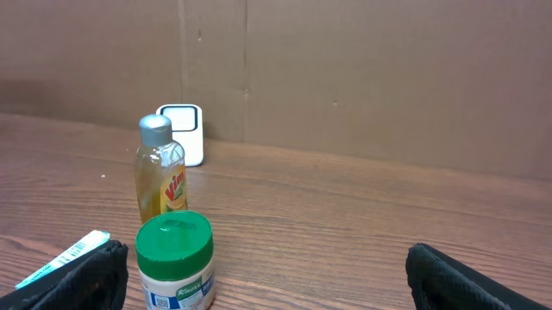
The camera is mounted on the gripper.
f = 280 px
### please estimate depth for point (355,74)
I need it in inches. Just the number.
21.9

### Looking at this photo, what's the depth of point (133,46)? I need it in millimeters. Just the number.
621

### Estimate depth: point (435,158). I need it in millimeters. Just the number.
594

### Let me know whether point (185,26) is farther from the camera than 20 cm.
yes

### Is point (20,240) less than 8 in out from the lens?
no

